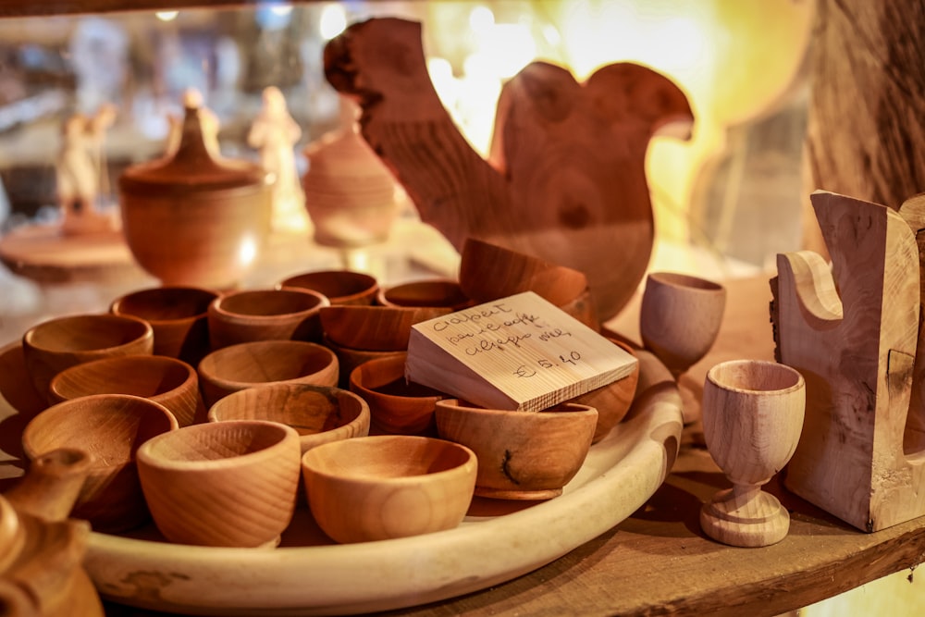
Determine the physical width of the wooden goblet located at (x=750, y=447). 0.043 m or so.
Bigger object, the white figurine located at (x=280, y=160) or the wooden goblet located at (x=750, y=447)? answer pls my pick is the white figurine
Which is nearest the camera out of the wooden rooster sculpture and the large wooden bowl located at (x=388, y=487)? Closer: the large wooden bowl
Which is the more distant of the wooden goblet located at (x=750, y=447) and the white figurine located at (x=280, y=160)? The white figurine is the farther one.
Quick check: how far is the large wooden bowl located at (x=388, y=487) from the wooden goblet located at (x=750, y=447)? Around 0.181 m.
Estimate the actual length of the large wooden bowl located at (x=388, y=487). Estimated 0.077 m.
